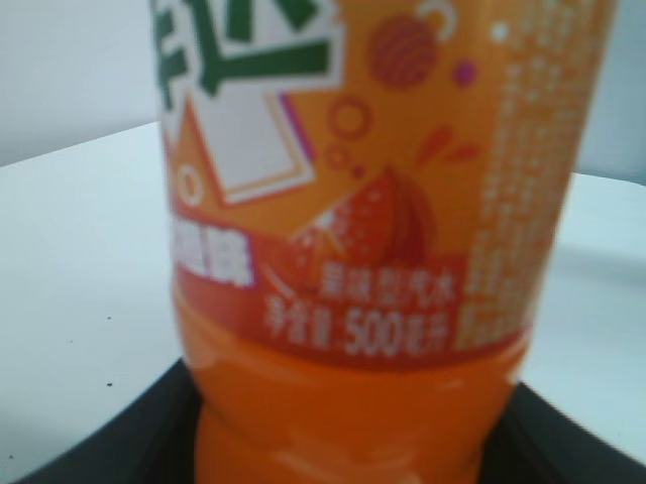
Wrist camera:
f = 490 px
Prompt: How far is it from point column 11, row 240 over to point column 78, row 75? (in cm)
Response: 31.1 cm

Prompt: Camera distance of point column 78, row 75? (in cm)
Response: 58.4 cm

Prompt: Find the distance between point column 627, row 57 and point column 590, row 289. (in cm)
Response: 28.1 cm

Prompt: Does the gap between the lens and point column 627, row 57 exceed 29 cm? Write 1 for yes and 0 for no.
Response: 1

